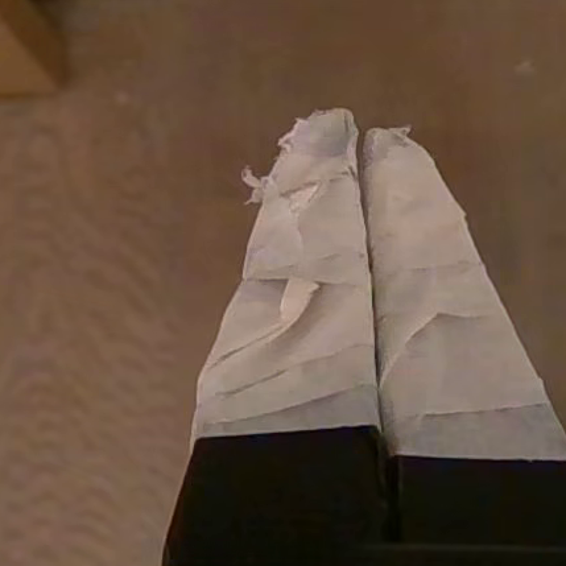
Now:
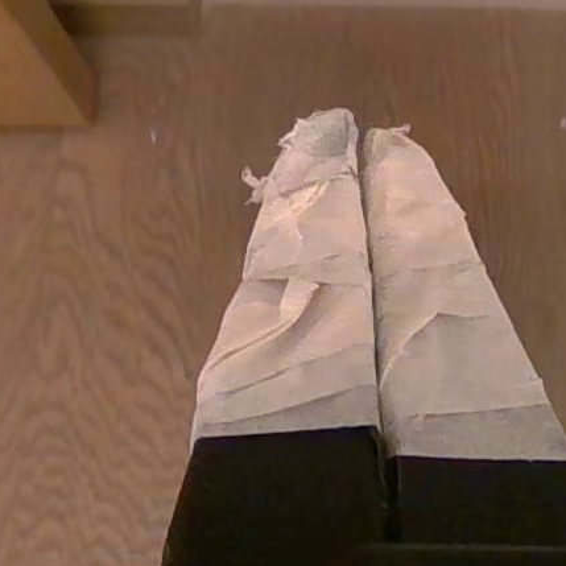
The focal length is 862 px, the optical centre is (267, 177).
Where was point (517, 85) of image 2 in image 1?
[477, 31]
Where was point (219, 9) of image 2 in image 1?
out of view
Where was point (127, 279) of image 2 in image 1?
[105, 239]
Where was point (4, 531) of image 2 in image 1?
[1, 485]
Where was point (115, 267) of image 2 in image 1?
[92, 228]
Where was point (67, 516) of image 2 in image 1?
[61, 468]
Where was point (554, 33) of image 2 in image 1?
out of view
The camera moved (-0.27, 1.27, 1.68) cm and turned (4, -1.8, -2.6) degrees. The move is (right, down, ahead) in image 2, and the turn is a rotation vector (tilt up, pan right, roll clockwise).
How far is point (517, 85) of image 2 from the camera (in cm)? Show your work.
Same point in image 1: (477, 31)
Lens distortion: small
Corrected for the turn = (477, 31) rotated by (-4, 1.8, 2.6) degrees = (509, 102)
Disparity in y = 102 - 85 = 17 px
Pixels from centre = 102 - 177 = -75 px
Depth = (focal length * move down - pixels from centre * move ahead) / disparity = (862 * 1.27 - (-75) * 1.68) / 17 = (1094.74 - (-126)) / 17 = 1220.74 / 17 = 71.8 cm
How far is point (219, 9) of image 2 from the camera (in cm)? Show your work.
Same point in image 1: out of view, so can't triangulate
Depth by eye ~ 75.4 cm
